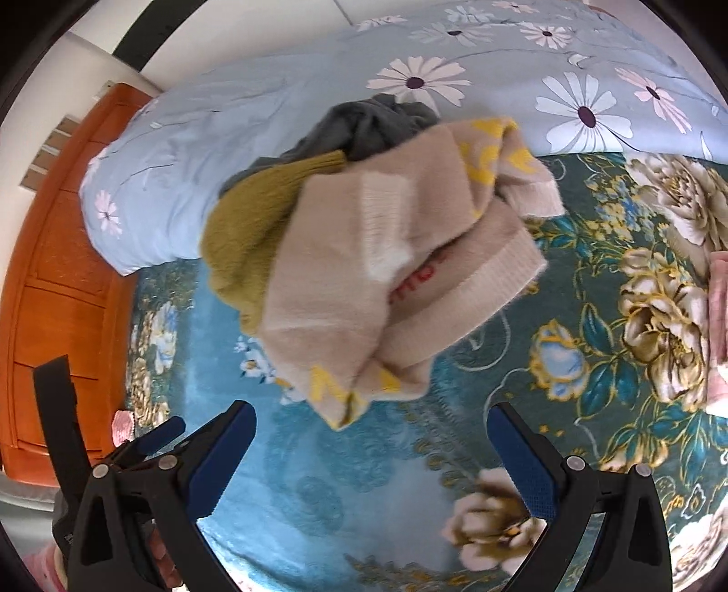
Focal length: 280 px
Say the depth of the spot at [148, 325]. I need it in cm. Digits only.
67.8

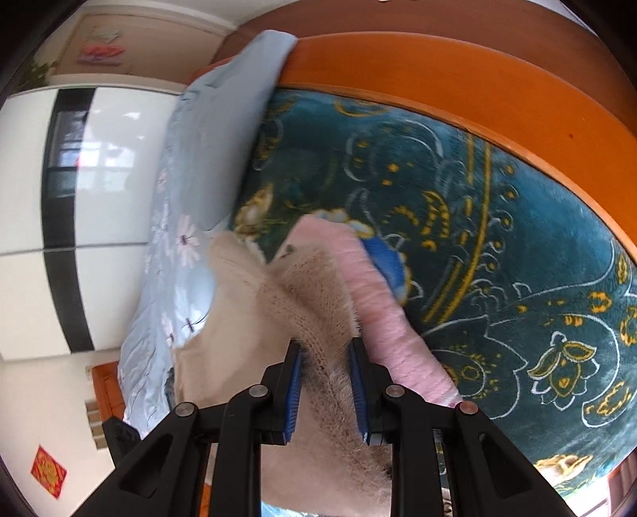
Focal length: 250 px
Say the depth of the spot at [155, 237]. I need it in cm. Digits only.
86.9

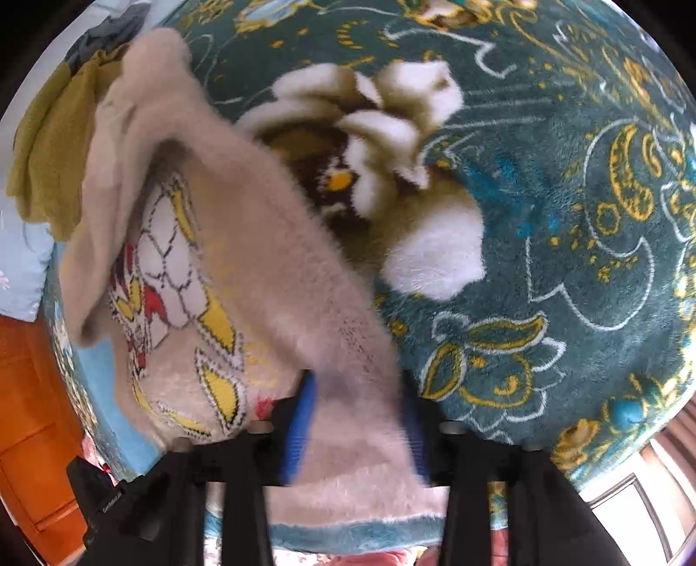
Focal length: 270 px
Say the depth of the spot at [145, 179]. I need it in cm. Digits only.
14.1

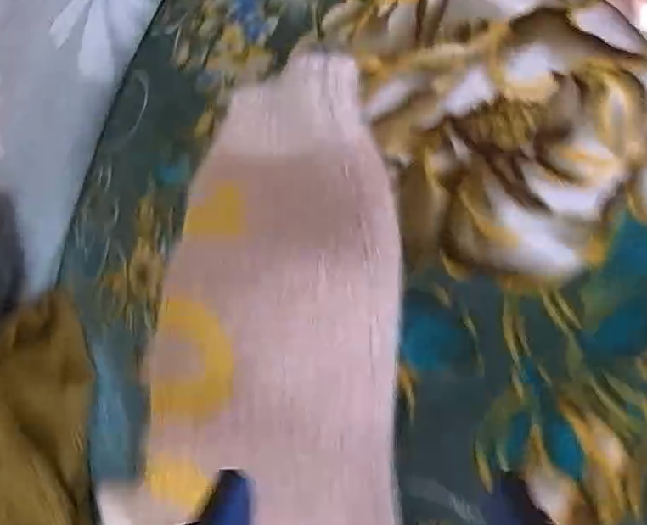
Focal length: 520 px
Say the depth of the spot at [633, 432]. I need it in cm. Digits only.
16.1

